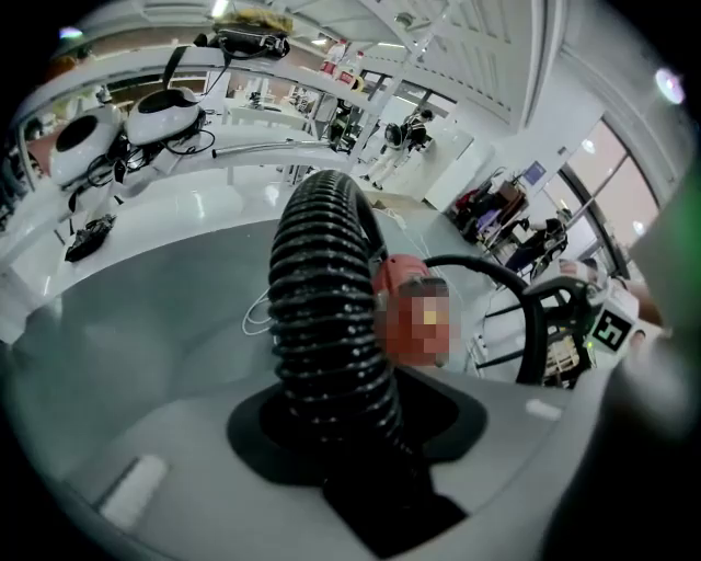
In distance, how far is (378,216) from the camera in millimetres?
1473

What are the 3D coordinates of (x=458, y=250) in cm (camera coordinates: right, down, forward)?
(149.6, -43.8, 216.7)

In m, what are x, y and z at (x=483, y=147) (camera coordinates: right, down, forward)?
(2.402, -2.509, 2.116)

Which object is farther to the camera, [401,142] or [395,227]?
[401,142]

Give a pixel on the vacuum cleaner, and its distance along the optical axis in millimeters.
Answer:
(399, 279), 342 millimeters

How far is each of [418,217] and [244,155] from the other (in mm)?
2211

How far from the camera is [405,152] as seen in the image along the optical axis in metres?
2.310

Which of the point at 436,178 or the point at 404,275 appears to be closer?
the point at 404,275

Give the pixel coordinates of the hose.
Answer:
(324, 306)

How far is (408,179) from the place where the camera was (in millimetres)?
3239

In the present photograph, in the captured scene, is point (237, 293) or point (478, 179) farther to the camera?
point (478, 179)

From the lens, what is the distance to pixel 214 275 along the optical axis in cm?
55.1

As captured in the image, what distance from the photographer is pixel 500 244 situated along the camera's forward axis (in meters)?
2.778

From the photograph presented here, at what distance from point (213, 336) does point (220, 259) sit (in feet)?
1.114

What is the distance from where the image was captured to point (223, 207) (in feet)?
2.804

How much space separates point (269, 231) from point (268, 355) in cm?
61.8

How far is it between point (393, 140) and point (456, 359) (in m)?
2.847

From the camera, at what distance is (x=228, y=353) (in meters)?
0.447

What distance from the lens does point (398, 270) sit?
0.358 m
